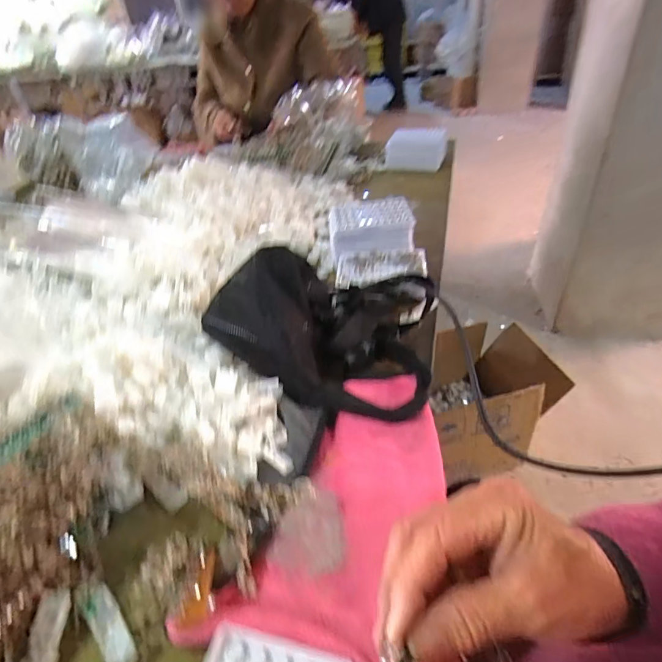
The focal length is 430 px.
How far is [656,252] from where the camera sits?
140.7 centimetres

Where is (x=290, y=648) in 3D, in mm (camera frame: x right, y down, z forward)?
(-26, 206, 279)

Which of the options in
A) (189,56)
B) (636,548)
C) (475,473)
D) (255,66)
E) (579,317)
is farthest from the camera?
(189,56)

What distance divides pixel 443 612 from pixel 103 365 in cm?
38.1

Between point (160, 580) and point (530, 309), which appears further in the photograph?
point (530, 309)

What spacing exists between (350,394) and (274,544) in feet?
0.538

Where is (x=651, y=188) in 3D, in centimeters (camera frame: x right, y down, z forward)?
(98.8, -44.0, 132.3)

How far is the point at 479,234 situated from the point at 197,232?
212.5cm

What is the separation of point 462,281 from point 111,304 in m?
1.668

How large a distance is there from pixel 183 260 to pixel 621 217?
139.8cm

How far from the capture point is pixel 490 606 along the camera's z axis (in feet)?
0.658

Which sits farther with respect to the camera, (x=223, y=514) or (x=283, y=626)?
(x=223, y=514)

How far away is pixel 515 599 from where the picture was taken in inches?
7.90

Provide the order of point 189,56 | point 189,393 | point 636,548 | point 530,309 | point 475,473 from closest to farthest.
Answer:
1. point 636,548
2. point 189,393
3. point 475,473
4. point 530,309
5. point 189,56

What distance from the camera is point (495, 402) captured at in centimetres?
101.4

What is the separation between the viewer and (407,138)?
3.666 ft

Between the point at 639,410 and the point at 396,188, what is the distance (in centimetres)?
104.6

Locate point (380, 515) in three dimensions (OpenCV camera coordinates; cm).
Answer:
(4.2, 15.6, 36.4)

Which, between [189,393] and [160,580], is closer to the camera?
[160,580]

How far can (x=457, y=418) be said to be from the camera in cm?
100.8

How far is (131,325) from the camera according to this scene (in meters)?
0.561

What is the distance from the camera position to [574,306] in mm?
1588

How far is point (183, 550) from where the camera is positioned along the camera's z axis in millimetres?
336
